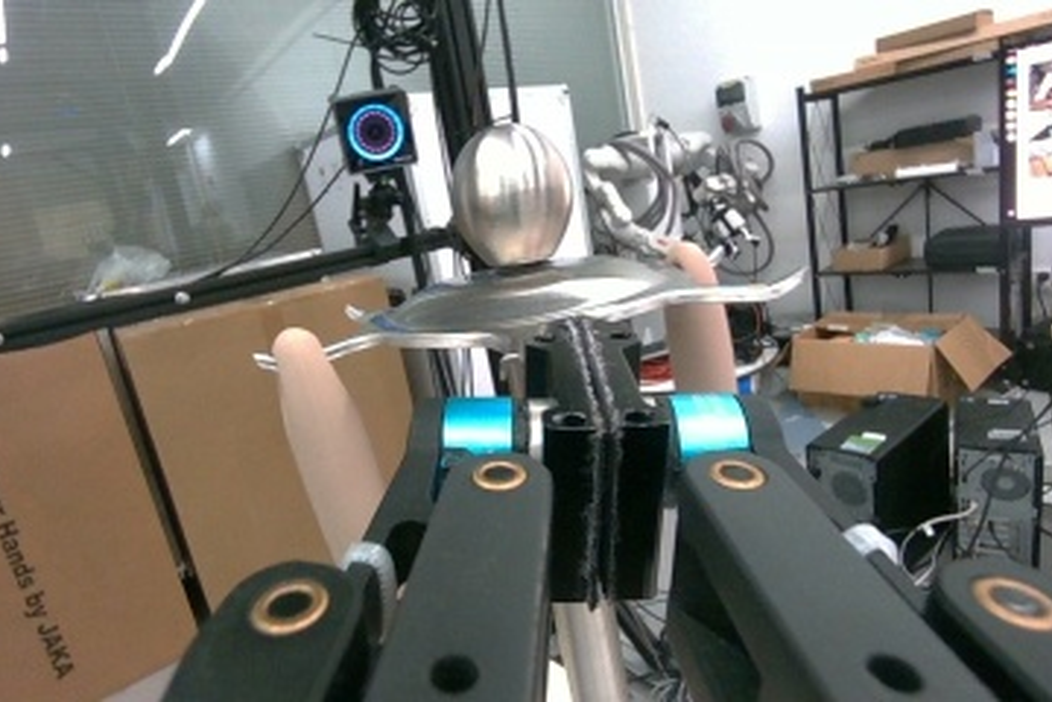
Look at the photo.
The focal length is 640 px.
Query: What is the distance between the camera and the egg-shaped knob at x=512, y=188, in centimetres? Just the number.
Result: 15.7
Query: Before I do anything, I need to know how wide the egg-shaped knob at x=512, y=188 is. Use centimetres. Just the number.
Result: 3.0
